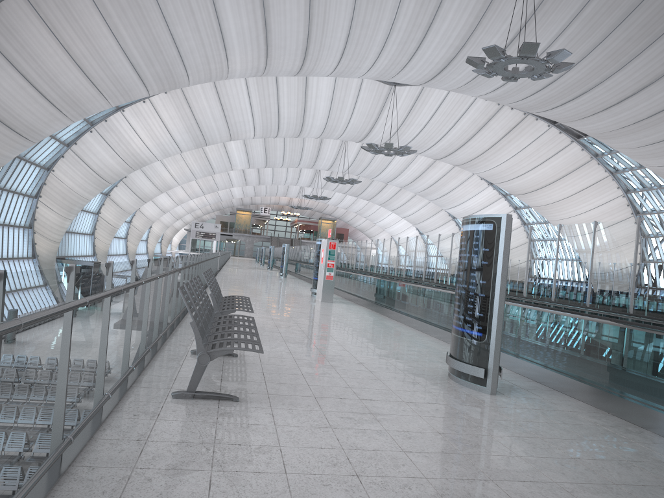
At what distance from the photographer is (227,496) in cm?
288

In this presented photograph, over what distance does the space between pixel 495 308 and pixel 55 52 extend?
79.0 ft

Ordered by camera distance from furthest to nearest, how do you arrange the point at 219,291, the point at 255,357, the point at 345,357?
the point at 219,291 > the point at 345,357 > the point at 255,357

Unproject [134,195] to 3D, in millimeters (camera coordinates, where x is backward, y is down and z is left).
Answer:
(-61594, -5730, 21149)

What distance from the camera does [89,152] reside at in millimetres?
41597

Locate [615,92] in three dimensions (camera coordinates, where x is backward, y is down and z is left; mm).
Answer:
(-30069, -8189, -14800)

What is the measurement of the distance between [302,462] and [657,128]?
3455 cm

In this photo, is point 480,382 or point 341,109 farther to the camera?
point 341,109

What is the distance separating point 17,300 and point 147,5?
24.3 metres

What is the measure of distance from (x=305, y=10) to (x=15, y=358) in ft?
83.7

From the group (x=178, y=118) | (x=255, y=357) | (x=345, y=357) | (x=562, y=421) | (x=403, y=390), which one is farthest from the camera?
(x=178, y=118)

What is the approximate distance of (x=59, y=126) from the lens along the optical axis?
29.0 metres

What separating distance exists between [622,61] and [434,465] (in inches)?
1170

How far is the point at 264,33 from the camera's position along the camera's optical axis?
87.3ft

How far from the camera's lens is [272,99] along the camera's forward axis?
42.5m

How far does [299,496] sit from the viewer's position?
2.97 metres

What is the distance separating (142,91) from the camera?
96.3ft

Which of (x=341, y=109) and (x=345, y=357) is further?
(x=341, y=109)

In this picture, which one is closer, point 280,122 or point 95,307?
point 95,307

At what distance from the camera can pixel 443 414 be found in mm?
4937

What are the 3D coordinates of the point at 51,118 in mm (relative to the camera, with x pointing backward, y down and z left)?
(-27498, -6217, 13411)

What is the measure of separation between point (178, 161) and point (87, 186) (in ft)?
55.1

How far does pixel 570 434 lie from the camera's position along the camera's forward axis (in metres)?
4.68
